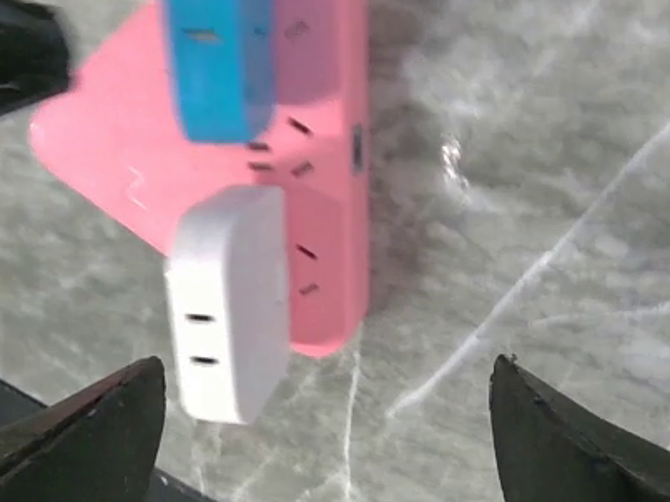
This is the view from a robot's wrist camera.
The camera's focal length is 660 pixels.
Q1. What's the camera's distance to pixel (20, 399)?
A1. Pixel (20, 399) sits about 0.396 m away.

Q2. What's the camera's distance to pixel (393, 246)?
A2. Pixel (393, 246) sits about 0.242 m away.

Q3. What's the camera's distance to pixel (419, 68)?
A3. Pixel (419, 68) sits about 0.216 m away.

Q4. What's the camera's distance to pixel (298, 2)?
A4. Pixel (298, 2) sits about 0.191 m away.

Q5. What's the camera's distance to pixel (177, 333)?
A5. Pixel (177, 333) sits about 0.174 m away.

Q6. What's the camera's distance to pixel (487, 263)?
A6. Pixel (487, 263) sits about 0.227 m away.

